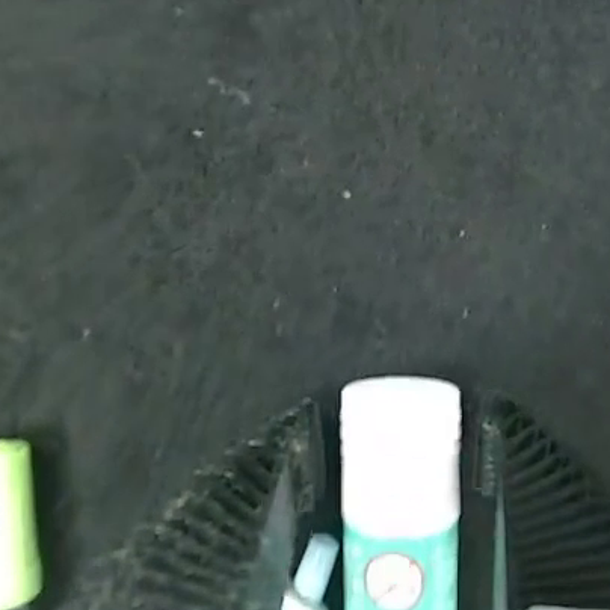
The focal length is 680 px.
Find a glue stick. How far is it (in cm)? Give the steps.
Position in the image: (400, 422)
Edge pixels: (343, 541), (456, 541)
Apparent span = 456 - 343 = 113 px
Physical span ≈ 2.1 cm
Distance = focal length · physical span / apparent span = 680 · 2.1 / 113 = 12.6 cm
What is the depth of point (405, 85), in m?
0.117
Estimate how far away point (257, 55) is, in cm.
11.3
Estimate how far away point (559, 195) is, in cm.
12.4
